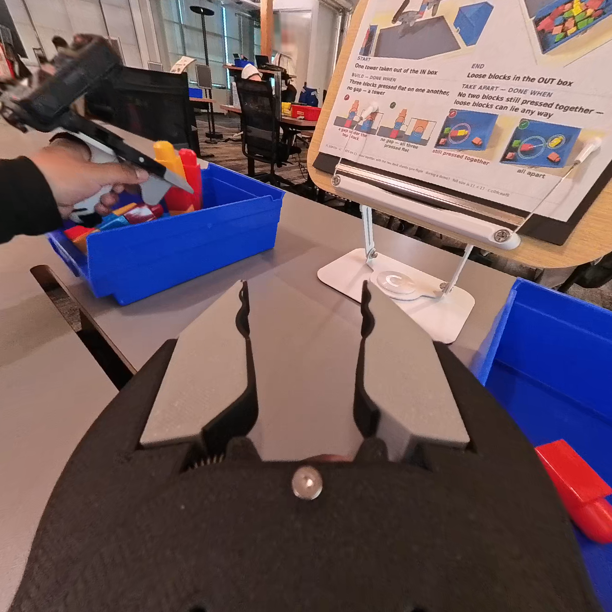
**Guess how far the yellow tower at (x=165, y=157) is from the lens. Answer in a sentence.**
The depth of the yellow tower at (x=165, y=157) is 14.9 inches.

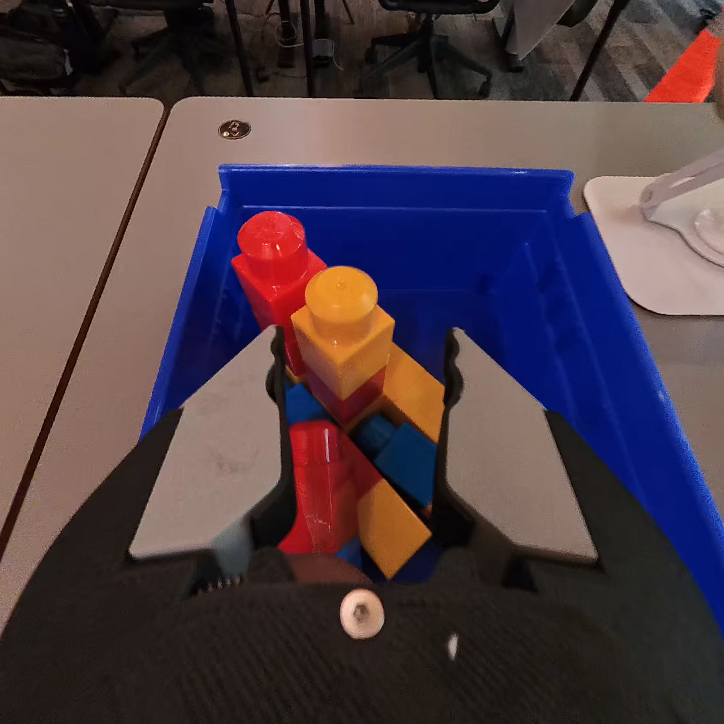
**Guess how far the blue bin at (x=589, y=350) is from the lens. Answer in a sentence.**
The depth of the blue bin at (x=589, y=350) is 7.5 inches.

